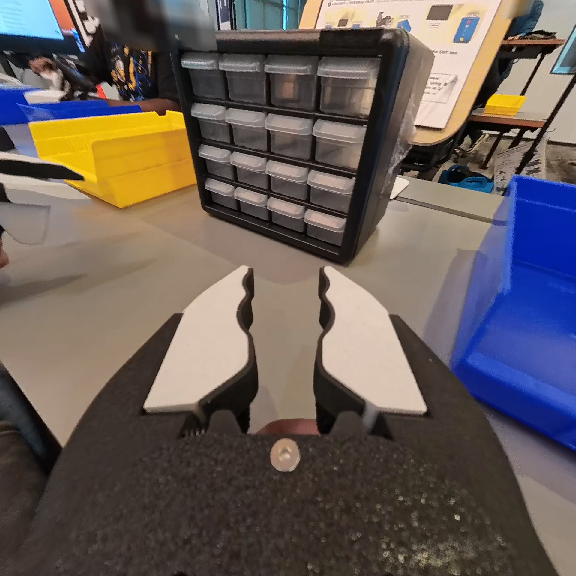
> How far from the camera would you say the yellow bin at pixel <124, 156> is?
377 millimetres.
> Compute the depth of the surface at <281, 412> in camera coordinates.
179 millimetres.
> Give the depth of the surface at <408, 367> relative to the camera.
72 millimetres.
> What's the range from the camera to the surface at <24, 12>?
2332 millimetres.
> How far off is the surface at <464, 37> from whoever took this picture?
360 millimetres.
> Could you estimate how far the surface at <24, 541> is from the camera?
158 millimetres.
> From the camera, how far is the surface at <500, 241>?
200 millimetres.
